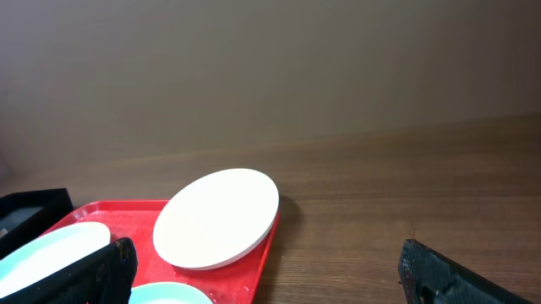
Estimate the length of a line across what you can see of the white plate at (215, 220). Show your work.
Real span: about 17.6 cm
Opposite edges: (156, 250), (276, 190)
Apparent span = sqrt((276 - 156)^2 + (250 - 190)^2) = 134 px
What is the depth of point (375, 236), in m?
0.33
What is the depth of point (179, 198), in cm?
43.7
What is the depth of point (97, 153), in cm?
76.0
